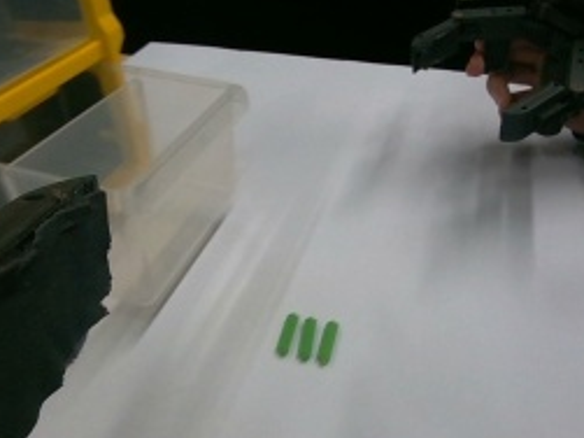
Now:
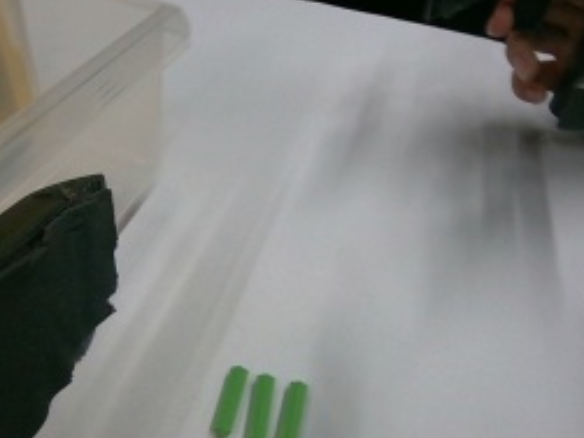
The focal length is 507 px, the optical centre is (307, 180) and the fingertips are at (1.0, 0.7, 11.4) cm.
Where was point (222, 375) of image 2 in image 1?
[282, 319]
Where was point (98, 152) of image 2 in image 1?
[193, 185]
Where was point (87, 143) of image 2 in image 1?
[186, 180]
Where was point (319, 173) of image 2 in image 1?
[351, 191]
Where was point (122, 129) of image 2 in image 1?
[209, 166]
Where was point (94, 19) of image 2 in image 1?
[189, 98]
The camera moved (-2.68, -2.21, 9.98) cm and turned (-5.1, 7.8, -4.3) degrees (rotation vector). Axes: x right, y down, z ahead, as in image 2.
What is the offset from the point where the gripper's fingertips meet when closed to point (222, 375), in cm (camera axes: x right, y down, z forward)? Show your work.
Same point in image 1: (282, 319)
Lens distortion: small
With the camera's turn undone = (282, 319) rotated by (5.1, -7.8, 4.3) degrees = (204, 269)
Disparity in y = 269 - 375 = -106 px
Pixels from centre = 269 - 180 = 89 px
Depth = (focal length × move down - pixels from centre × move ahead) / disparity = (507 × (-2.21) - 89 × 9.98) / (-106) = (-1120.47 - 888.22) / (-106) = -2008.69 / (-106) = 18.9 cm
Right of the camera = (x - centre x) × depth / focal length = (222 - 307) × 18.9 / 507 = -3.2 cm
Down from the camera = (y - centre y) × depth / focal length = (375 - 180) × 18.9 / 507 = 7.3 cm
Offset = (right, down, depth) - fingertips = (-3.2, 7.3, 18.9) - (1.0, 0.7, 11.4) = (-4.2, 6.6, 7.5) cm
Between the fingers? no
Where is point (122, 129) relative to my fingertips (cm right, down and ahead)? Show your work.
Same point in image 1: (209, 166)
Lens distortion: small
With the camera's turn undone = (209, 166) rotated by (5.1, -7.8, 4.3) degrees = (137, 109)
Disparity in y = 109 - 129 = -20 px
Pixels from centre = 109 - 180 = -71 px
Depth = (focal length × move down - pixels from centre × move ahead) / disparity = (507 × (-2.21) - (-71) × 9.98) / (-20) = (-1120.47 - (-708.58)) / (-20) = -411.89 / (-20) = 20.6 cm
Right of the camera = (x - centre x) × depth / focal length = (122 - 307) × 20.6 / 507 = -7.5 cm
Down from the camera = (y - centre y) × depth / focal length = (129 - 180) × 20.6 / 507 = -2.1 cm
Offset = (right, down, depth) - fingertips = (-7.5, -2.1, 20.6) - (1.0, 0.7, 11.4) = (-8.5, -2.8, 9.2) cm
Between the fingers? no
